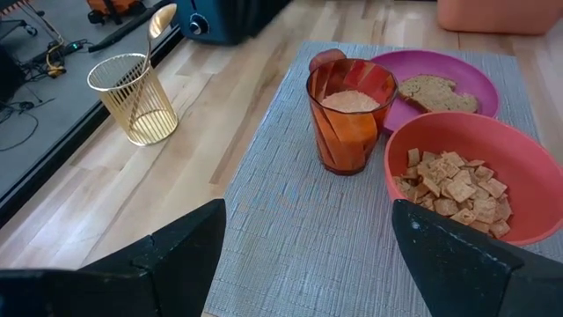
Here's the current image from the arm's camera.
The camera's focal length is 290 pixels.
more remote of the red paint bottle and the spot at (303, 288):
red paint bottle not visible
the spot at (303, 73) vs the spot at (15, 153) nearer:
the spot at (303, 73)
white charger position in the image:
white charger not visible
